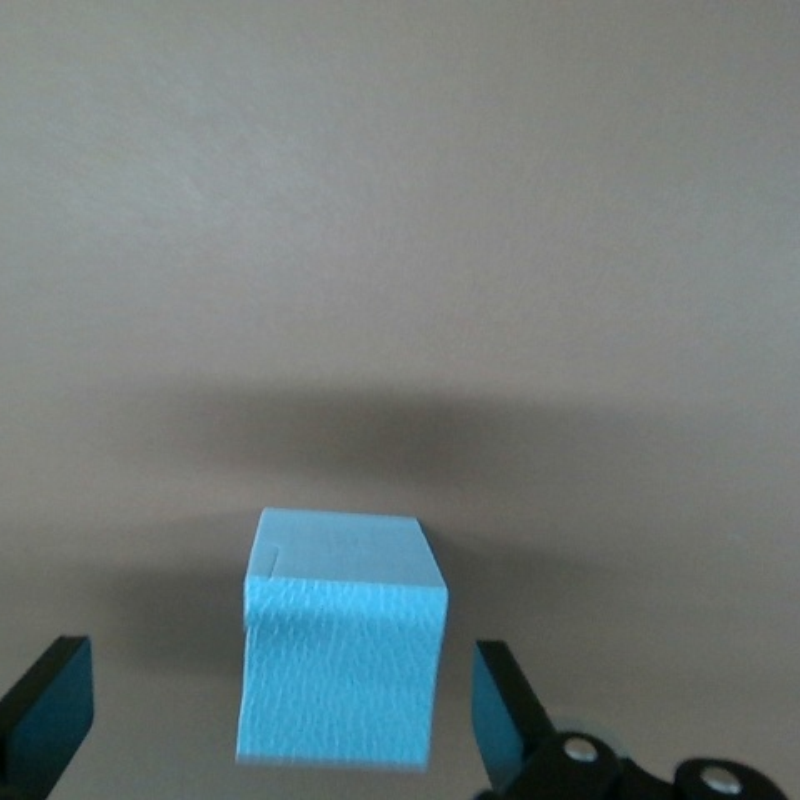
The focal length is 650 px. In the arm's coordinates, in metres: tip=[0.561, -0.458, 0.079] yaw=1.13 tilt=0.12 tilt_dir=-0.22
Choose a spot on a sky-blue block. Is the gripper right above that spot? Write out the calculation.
Sky-blue block: pixel (342, 642)
Going straight down, the gripper lands at: (286, 618)
Offset right in the image: about 0.015 m
Offset up in the image: about -0.008 m
Image right, in the arm's axes = (cos(yaw), sin(yaw)) = (cos(1.13), sin(1.13)) = (0.427, 0.904)
Image up, in the arm's axes = (-sin(yaw), cos(yaw)) = (-0.904, 0.427)
Move = offset right * image right + offset up * image up = 0.015 * (0.427, 0.904) + (-0.008) * (-0.904, 0.427) = (0.014, 0.010) m
Goal = tip + move = (0.561, -0.458) + (0.014, 0.010) = (0.575, -0.448) m
Distance to move = sqrt(0.014^2 + 0.010^2) = 0.017 m
Lined up (within 0.02 m)? 0.017 < 0.02, so yes
